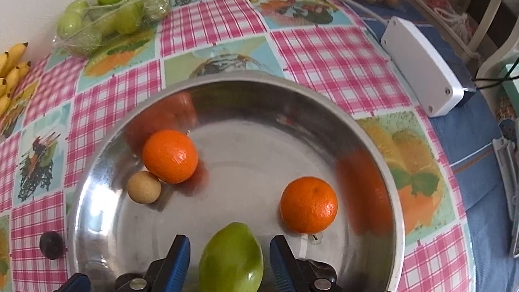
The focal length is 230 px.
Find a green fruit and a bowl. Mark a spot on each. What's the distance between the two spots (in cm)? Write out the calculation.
Green fruit: at (230, 266), depth ≈ 11.7 cm
Bowl: at (261, 131), depth ≈ 17.6 cm
Gap in the image plane ≈ 8.8 cm
Depth gap = 17.6 - 11.7 = 5.9 cm
Total distance = √(gap in the image plane² + depth gap²) = √(8.8² + 5.9²) = 10.6 cm
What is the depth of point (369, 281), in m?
0.118
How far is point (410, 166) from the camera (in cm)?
15.2
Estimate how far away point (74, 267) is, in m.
0.133
